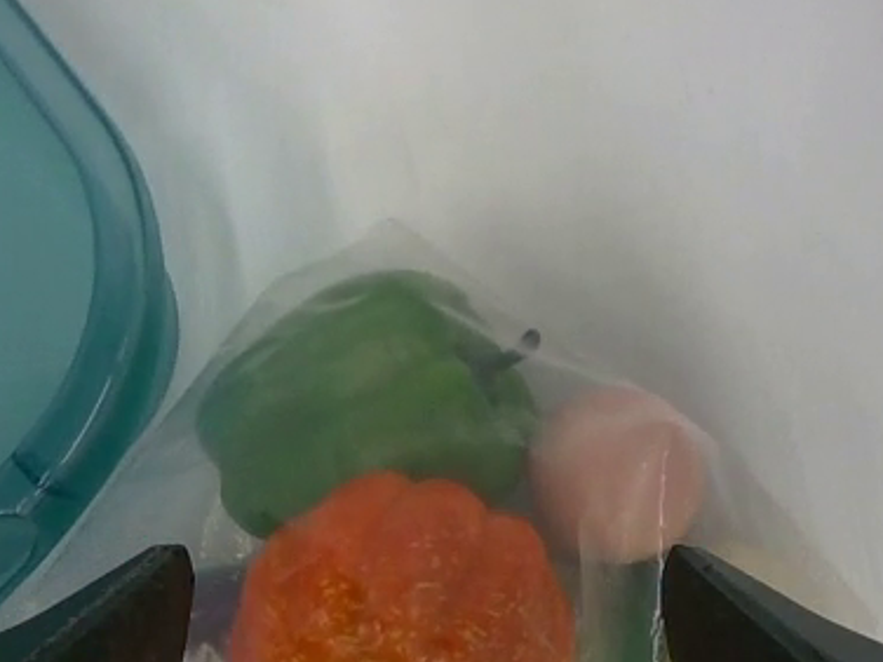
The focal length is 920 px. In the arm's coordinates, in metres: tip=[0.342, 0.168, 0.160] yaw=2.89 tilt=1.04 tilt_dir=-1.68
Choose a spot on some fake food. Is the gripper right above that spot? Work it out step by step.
Fake food: pixel (402, 635)
Spot straight below the gripper: (485, 577)
Gap right in the picture ≈ -0.017 m
Gap up in the picture ≈ -0.013 m
Picture right, in the arm's axes = (cos(yaw), sin(yaw)) = (cos(2.89), sin(2.89)) = (-0.969, 0.249)
Picture up, in the arm's axes = (-sin(yaw), cos(yaw)) = (-0.249, -0.969)
Move = gap right × picture right + gap up × picture up = -0.017 × (-0.969, 0.249) + (-0.013) × (-0.249, -0.969) = (0.020, 0.008) m
Goal = tip + move = (0.342, 0.168) + (0.020, 0.008) = (0.362, 0.176) m
Distance to move = √(0.020² + 0.008²) = 0.022 m
Lined up (within 0.02 m)? 0.022 ≥ 0.02, so no
